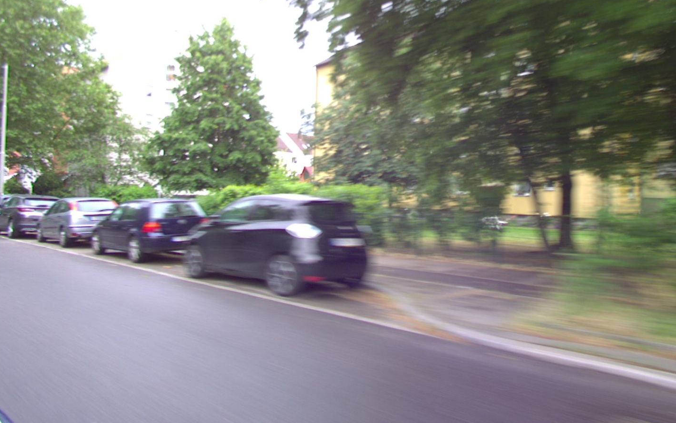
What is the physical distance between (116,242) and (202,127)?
790 inches

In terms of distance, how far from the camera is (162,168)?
104ft

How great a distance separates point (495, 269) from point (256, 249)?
6349 millimetres

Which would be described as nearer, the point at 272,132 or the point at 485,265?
the point at 485,265

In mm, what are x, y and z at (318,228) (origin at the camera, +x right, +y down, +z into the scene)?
(-279, 247, 7115)

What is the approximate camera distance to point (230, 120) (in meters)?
31.2

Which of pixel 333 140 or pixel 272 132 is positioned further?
pixel 272 132

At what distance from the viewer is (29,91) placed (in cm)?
3388

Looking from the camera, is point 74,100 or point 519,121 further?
point 74,100

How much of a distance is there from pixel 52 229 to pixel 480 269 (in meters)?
13.1

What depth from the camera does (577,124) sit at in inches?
371

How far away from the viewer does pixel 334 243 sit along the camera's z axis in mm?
7118

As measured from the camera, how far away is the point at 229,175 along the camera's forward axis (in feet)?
107

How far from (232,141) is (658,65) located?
28734mm

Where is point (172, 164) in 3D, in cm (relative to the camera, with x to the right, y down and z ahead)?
(-1081, -300, 3182)

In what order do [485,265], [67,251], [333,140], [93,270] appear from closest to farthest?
[93,270] < [485,265] < [67,251] < [333,140]

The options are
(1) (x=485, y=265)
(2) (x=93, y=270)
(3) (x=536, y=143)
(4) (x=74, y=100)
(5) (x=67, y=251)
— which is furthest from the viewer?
(4) (x=74, y=100)

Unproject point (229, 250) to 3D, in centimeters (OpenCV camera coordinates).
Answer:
(-184, 63, 828)

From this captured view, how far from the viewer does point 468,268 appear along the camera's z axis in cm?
1144

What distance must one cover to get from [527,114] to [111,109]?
1315 inches

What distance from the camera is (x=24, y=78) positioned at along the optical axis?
3070 cm

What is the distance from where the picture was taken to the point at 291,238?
278 inches

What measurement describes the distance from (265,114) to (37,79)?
14.1 metres
